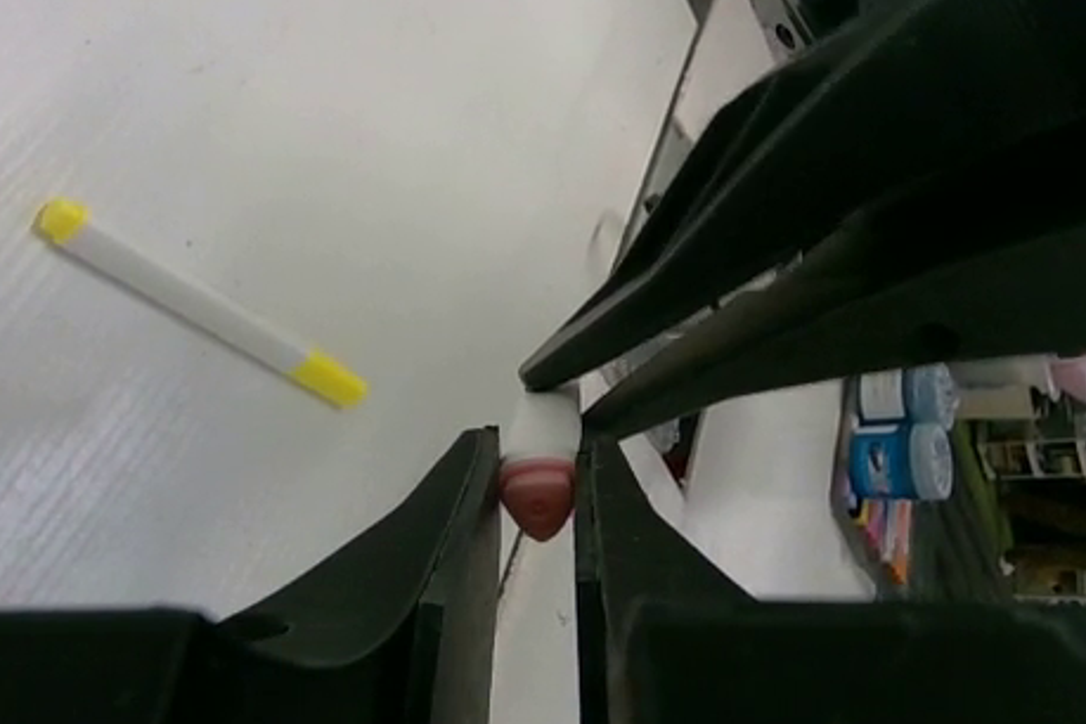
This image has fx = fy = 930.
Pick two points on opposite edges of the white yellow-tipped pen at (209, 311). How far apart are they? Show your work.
Real span ~ 12.3 cm
Endpoints: (41, 209), (358, 402)
Span in the image = sqrt((358 - 41)**2 + (402 - 209)**2) = 371 px
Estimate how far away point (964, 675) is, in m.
0.033
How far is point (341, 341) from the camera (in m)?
0.340
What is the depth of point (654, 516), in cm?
10.5
